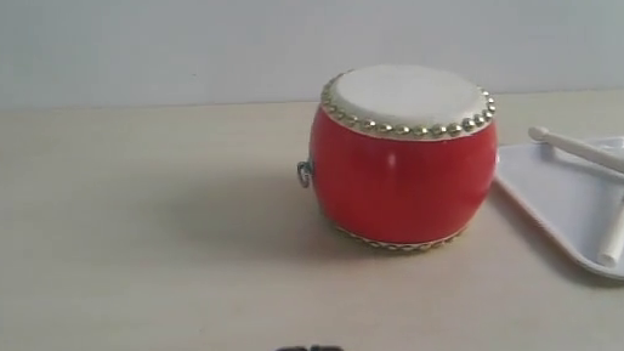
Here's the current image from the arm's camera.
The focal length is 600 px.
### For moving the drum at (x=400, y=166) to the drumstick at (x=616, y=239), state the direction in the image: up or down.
down

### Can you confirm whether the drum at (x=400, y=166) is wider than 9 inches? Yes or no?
no

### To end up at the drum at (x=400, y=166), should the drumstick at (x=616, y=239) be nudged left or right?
left

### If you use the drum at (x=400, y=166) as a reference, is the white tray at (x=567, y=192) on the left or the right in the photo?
right

